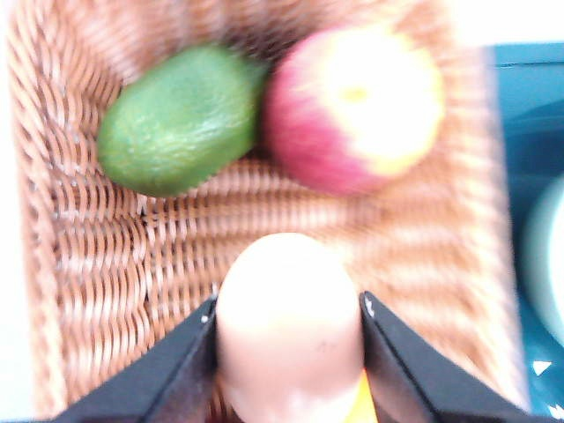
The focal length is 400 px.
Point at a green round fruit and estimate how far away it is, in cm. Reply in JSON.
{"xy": [182, 121], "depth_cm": 17.4}
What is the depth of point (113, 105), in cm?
17.4
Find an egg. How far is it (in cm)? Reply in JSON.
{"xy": [291, 352], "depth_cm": 9.9}
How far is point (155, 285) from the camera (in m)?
0.217
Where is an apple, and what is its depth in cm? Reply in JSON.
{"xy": [353, 112], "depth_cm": 16.7}
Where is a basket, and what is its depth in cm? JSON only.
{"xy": [122, 262], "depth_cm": 20.4}
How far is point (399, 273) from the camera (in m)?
0.216
